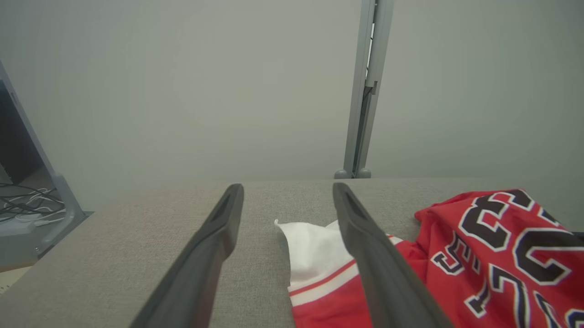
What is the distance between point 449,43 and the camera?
21.25 inches

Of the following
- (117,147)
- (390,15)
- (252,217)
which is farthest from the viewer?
(117,147)

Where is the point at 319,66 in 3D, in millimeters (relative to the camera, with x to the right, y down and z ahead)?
(70, -277, 568)

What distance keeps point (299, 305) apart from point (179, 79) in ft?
2.044

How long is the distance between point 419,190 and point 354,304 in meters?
0.269

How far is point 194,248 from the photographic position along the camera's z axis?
0.226 ft

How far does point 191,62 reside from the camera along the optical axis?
56.5 centimetres

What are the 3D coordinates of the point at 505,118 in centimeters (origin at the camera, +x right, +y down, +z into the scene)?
(61.6, -16.3, 62.1)

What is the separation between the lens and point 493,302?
0.149 meters

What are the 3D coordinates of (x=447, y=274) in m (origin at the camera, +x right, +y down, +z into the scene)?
(0.124, 0.080, 0.175)

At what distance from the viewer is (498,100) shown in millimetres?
599

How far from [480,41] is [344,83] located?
0.349m

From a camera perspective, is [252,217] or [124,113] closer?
[252,217]

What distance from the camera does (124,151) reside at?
69.1cm

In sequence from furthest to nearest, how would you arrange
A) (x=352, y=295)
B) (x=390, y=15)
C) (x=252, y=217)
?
(x=390, y=15) > (x=252, y=217) > (x=352, y=295)

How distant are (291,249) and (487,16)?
2.349 ft

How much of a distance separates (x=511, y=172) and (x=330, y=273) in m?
0.854

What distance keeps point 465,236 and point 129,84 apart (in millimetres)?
774

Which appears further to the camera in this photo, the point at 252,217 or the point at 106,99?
the point at 106,99

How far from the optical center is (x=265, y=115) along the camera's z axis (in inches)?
24.84

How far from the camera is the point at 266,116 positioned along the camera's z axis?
2.074 feet

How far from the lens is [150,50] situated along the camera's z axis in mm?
551

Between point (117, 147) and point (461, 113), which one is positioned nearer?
point (461, 113)
